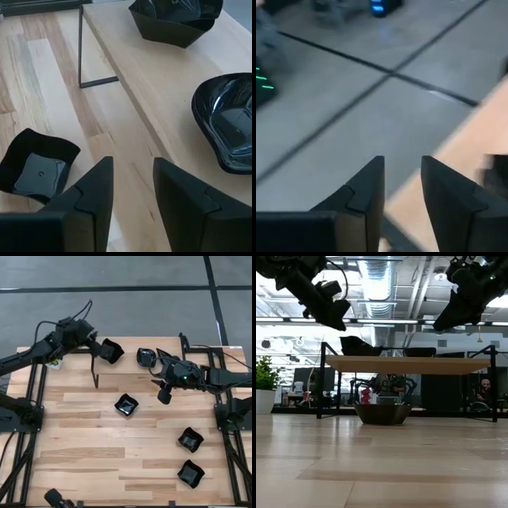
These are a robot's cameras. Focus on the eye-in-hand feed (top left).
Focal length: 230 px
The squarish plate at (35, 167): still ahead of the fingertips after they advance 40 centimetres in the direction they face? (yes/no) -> No.
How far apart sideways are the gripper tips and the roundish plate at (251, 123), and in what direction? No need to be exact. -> 0.10 metres to the right to line up with the roundish plate at (251, 123).
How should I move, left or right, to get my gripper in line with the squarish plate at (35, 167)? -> The answer is left.
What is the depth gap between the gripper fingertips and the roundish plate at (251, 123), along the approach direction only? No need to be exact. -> About 0.07 metres, forward only.
